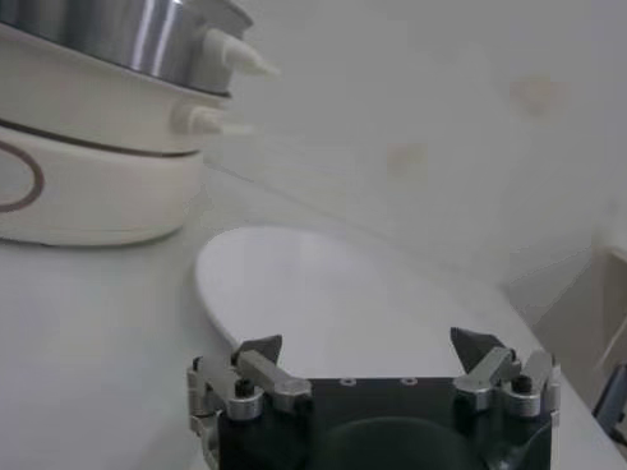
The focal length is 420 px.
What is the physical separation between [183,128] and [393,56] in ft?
1.458

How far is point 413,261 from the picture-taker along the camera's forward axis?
2.228 ft

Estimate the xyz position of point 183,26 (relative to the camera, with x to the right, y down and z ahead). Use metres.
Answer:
(-0.095, -0.154, 0.321)

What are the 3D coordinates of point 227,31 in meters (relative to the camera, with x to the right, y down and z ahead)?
(-0.071, -0.171, 0.362)

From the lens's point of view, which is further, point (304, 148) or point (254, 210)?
point (304, 148)

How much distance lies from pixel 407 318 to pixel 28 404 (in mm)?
337

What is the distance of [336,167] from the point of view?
72.2 cm

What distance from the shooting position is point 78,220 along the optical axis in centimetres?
33.6

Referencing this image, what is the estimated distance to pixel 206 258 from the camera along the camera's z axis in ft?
1.185

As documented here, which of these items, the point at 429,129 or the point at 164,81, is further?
the point at 429,129

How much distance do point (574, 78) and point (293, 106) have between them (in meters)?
0.457

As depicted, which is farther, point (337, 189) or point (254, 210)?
point (337, 189)

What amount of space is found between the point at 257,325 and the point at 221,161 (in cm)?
46.7

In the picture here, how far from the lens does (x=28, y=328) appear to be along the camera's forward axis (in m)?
0.262

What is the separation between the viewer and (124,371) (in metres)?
0.256

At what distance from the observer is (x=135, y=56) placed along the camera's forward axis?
30.5 cm

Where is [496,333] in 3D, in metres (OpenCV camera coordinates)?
(0.237, 0.128, 0.523)

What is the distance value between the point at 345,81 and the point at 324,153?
0.122 meters

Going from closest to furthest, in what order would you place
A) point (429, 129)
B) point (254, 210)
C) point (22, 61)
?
point (22, 61)
point (254, 210)
point (429, 129)

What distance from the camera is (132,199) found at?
1.167 feet

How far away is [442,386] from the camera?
0.157 metres

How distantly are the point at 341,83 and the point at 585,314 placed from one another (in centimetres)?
60.3

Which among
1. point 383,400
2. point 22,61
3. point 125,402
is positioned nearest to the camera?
point 383,400
